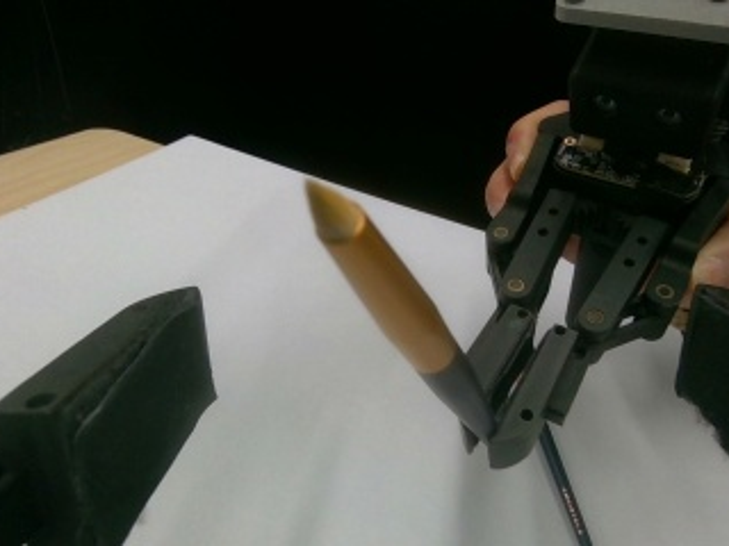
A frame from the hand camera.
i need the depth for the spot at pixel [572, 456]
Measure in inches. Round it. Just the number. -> 11
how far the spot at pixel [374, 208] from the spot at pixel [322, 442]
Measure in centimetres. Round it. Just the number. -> 28
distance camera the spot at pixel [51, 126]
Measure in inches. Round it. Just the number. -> 50
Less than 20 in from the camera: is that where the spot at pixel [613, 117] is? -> yes
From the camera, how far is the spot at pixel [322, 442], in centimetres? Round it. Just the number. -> 24
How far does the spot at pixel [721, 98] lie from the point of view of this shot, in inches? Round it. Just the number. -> 5
